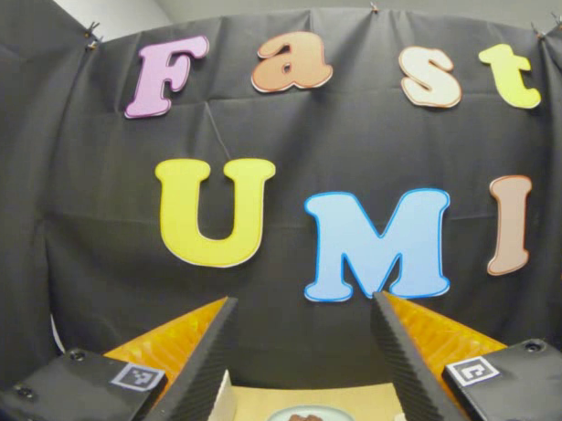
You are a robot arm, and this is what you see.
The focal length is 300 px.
> Is the spot at pixel column 111, row 302 in front of the spot at pixel column 464, row 342, as seen from the camera? Yes or no?
No.
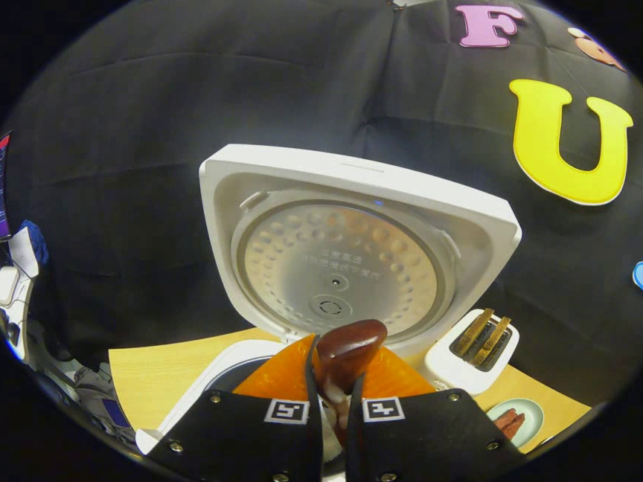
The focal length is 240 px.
> Is the spoon near column 345, row 353 in front of the spot at pixel column 383, row 207, as seen from the camera? Yes or no?
Yes.
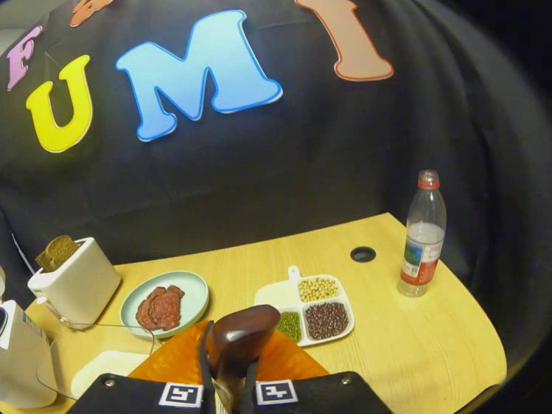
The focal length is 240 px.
> Is the dark wooden spoon near column 240, row 327 in front of the white toaster near column 74, row 286, as seen from the camera? Yes or no?
Yes.
